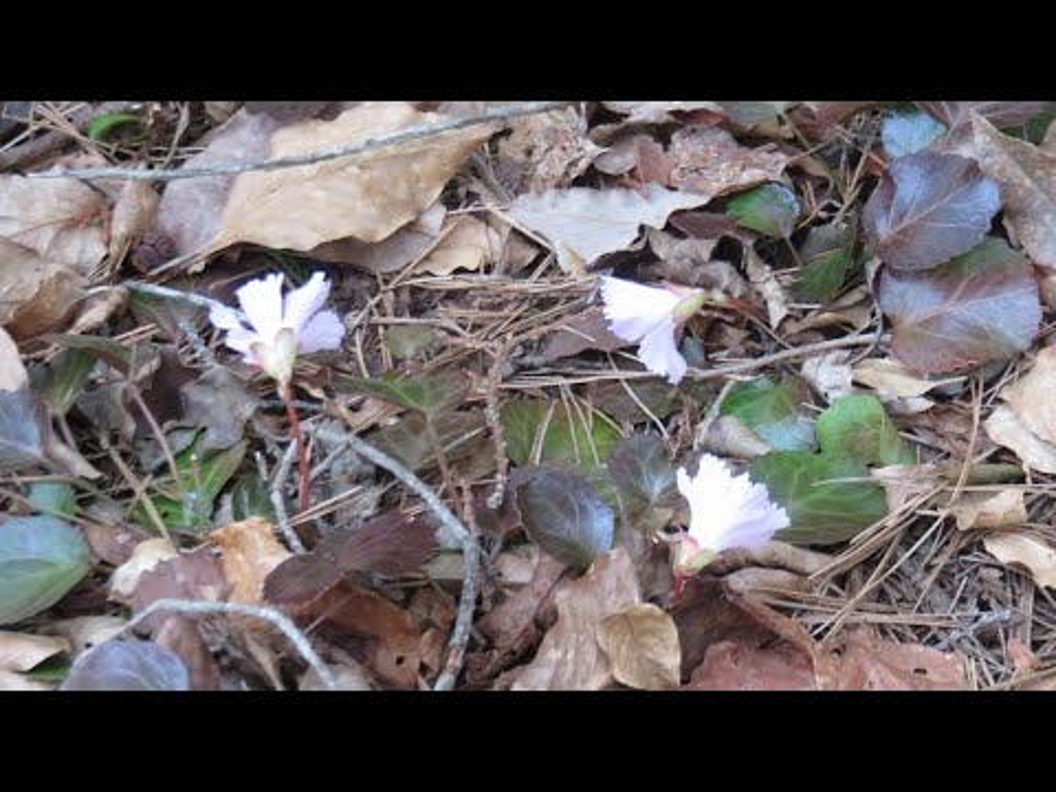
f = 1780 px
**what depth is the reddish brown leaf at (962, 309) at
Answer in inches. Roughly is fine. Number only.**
15

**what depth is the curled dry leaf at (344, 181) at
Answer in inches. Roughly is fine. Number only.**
17

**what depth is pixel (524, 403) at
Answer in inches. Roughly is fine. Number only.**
15

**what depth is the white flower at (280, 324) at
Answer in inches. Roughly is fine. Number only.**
15

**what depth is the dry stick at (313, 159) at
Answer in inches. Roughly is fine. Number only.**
16

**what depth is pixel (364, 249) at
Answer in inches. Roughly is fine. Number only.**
17

